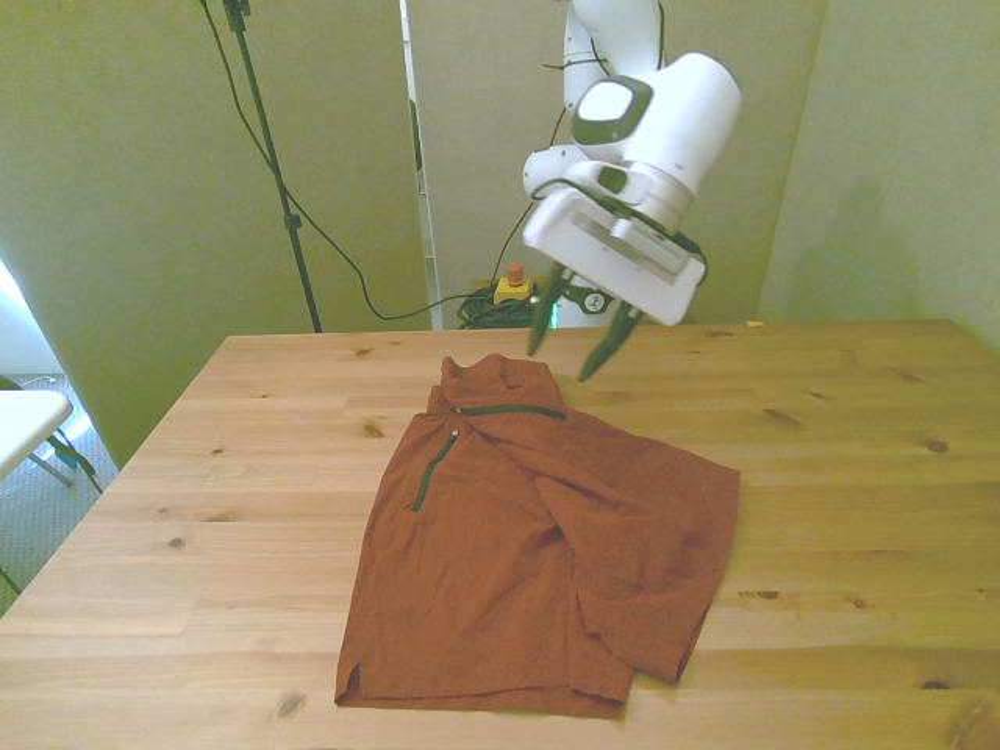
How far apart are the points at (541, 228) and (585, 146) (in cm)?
13.9
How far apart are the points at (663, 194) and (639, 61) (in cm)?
28.4
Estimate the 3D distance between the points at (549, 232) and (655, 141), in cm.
13.8
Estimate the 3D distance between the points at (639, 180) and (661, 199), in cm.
2.9
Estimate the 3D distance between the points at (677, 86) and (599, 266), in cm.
18.9
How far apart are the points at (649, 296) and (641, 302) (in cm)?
1.1
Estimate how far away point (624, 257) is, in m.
0.64
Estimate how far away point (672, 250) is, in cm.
65.3
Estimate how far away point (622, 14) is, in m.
0.75
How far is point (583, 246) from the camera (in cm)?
62.6
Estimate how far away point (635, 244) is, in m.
0.64
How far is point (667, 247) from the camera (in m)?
0.65
